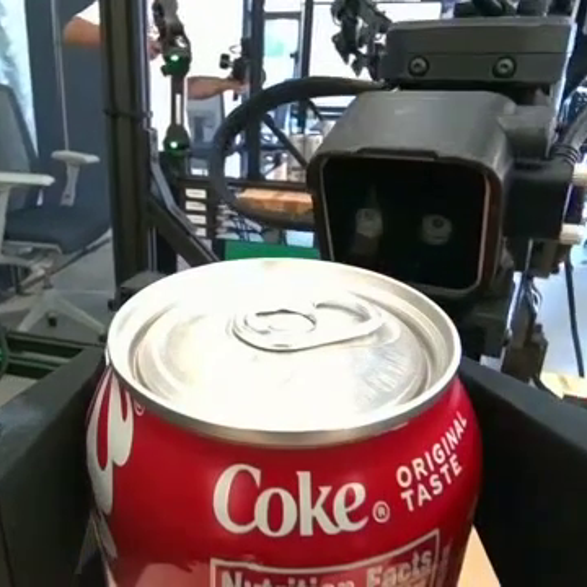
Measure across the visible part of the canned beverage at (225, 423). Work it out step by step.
Physical size ≈ 6.1 cm
Edges: (88, 423), (475, 423)
Apparent size = 475 - 88 = 387 px
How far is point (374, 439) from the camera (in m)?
0.074
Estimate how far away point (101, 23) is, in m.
0.471
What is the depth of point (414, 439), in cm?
7.6
